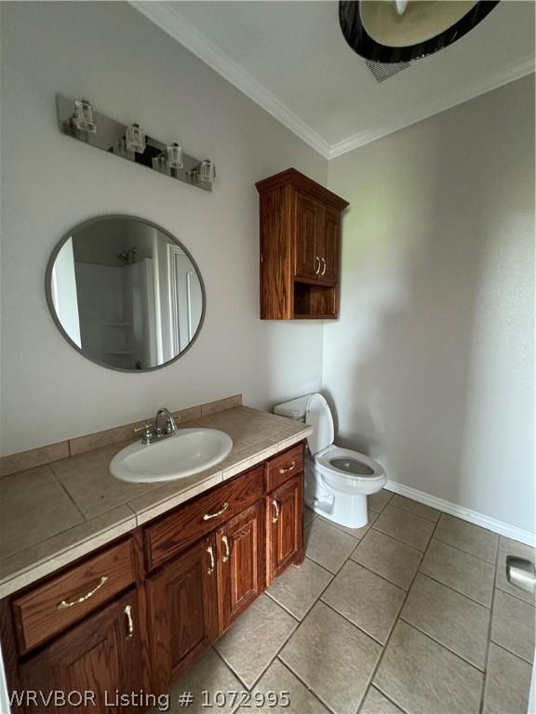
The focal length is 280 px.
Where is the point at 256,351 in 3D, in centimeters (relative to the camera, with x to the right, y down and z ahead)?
(-8, -3, 188)

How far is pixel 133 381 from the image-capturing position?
4.28 ft

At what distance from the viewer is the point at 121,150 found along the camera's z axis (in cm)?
118

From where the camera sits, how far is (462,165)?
1.74 m

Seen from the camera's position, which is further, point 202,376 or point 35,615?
point 202,376

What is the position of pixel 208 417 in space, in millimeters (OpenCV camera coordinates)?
(-329, 339, 1566)

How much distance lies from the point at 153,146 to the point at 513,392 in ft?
7.64

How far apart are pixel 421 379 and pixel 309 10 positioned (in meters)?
2.09

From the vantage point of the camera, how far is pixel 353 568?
155cm

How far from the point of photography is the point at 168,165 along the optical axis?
4.33ft

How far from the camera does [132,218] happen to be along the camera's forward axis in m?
1.24

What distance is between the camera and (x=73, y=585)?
71 centimetres

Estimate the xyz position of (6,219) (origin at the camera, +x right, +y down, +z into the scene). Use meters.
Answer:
(-0.88, -0.46, 0.95)

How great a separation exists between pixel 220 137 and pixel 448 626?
266cm

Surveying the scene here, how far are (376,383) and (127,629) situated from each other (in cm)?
197

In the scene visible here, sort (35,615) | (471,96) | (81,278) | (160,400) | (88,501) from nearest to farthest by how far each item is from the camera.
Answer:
1. (35,615)
2. (88,501)
3. (81,278)
4. (160,400)
5. (471,96)

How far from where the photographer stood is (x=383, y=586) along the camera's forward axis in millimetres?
1445

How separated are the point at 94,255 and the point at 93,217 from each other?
15 centimetres

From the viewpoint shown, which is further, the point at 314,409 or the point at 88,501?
the point at 314,409

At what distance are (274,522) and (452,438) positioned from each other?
54.5 inches

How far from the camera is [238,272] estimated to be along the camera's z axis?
1711 millimetres

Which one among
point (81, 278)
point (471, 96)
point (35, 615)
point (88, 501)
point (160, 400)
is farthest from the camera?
point (471, 96)

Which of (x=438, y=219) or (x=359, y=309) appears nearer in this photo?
(x=438, y=219)
